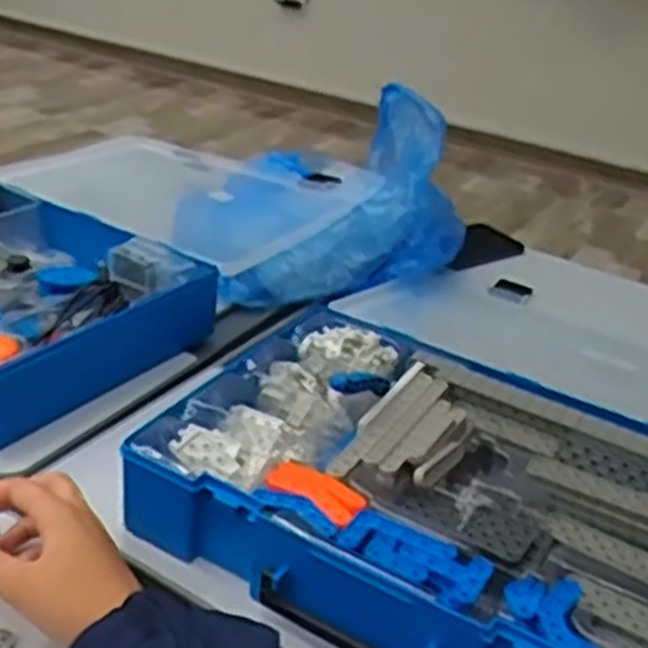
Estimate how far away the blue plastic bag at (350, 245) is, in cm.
100.0
